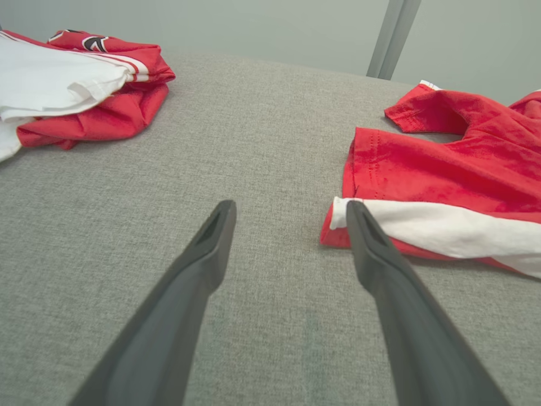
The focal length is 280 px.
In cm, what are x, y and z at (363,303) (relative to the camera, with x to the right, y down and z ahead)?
(5.2, 5.6, 15.2)

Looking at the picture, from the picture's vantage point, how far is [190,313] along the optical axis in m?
0.070

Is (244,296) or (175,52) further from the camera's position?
(175,52)

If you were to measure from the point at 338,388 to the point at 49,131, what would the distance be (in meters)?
0.244

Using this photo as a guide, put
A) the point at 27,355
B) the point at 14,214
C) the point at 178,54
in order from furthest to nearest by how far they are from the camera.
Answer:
the point at 178,54, the point at 14,214, the point at 27,355

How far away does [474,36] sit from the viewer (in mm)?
586

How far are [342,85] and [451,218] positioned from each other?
0.805ft

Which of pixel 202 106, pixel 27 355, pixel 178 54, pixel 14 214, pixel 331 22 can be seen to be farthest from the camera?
pixel 331 22

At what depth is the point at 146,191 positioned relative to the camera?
18.8cm

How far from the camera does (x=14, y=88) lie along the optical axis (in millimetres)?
197

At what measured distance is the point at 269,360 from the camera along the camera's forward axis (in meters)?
0.134

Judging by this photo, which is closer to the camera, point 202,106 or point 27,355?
point 27,355

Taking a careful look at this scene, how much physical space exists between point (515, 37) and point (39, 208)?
35.64 inches

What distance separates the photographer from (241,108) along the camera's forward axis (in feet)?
0.878

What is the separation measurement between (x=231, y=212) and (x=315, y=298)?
82mm

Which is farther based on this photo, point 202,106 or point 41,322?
point 202,106

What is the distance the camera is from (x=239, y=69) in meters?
0.341

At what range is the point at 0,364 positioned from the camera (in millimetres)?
123

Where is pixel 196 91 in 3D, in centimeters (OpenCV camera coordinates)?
(-7.7, -11.7, 28.5)

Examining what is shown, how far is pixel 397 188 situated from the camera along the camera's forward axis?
0.194 m

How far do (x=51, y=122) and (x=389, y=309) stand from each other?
0.243 m

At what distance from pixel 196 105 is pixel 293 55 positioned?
497 mm

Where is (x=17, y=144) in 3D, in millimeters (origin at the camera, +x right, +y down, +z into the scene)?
(-183, -42, 196)
